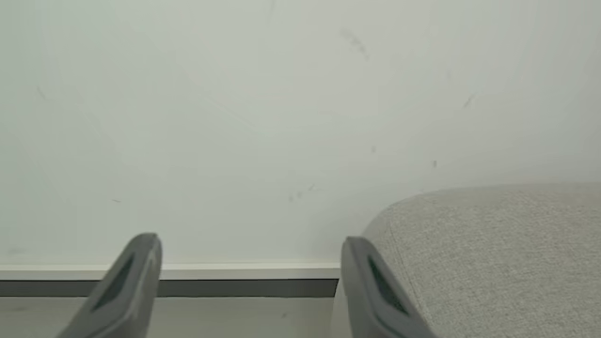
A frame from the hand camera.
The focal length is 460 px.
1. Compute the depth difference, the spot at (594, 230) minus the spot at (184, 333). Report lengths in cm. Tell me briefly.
Something like -36.1 cm.
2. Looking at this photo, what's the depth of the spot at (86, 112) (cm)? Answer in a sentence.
The camera is 63.9 cm from the spot at (86, 112).
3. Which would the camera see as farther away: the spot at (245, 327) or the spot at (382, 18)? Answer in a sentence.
I think the spot at (245, 327).
